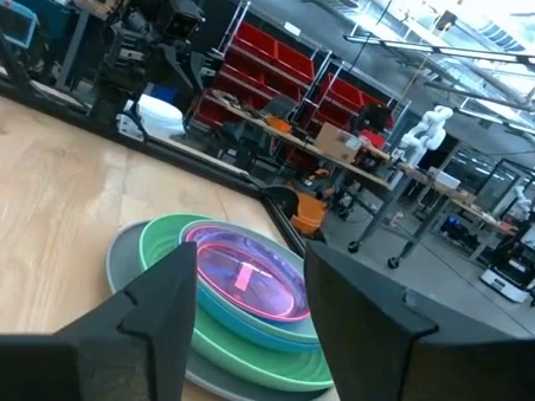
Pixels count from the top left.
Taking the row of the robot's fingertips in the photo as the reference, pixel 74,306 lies below it.
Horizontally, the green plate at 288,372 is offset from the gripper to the right.
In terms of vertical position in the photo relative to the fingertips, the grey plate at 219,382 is further down.
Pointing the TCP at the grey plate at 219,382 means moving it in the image down.
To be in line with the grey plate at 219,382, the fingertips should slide 4 mm left.
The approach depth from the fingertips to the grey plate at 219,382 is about 124 mm.
